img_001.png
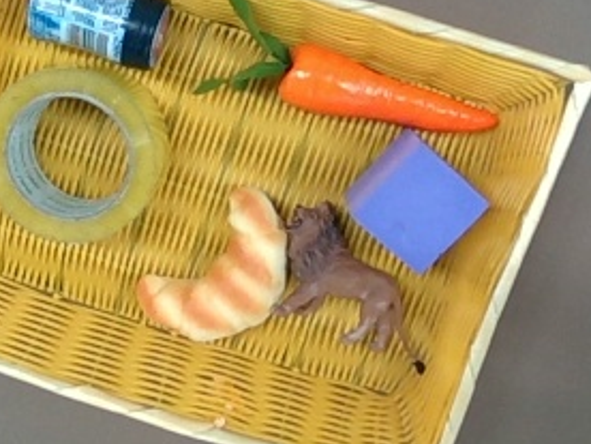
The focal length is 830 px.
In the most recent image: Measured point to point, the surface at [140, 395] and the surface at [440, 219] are twenty-one centimetres apart.
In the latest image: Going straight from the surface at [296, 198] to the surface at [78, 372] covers eighteen centimetres.
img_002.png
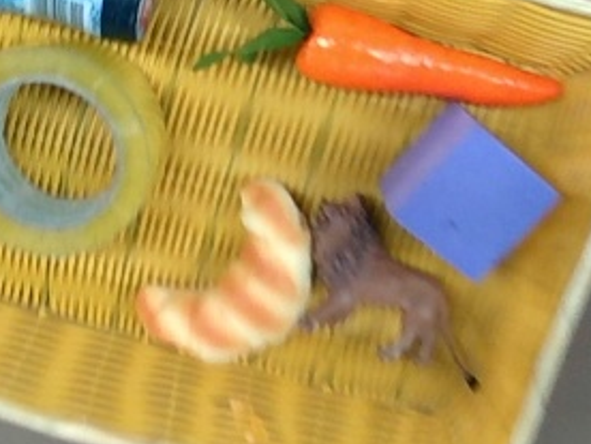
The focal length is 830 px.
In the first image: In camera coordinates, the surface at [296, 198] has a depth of fifty-seven centimetres.
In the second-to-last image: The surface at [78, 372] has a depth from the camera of fifty-two centimetres.
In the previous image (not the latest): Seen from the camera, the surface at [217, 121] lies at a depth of fifty-six centimetres.
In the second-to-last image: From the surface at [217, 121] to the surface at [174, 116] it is three centimetres.
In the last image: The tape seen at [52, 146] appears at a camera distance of forty-seven centimetres.
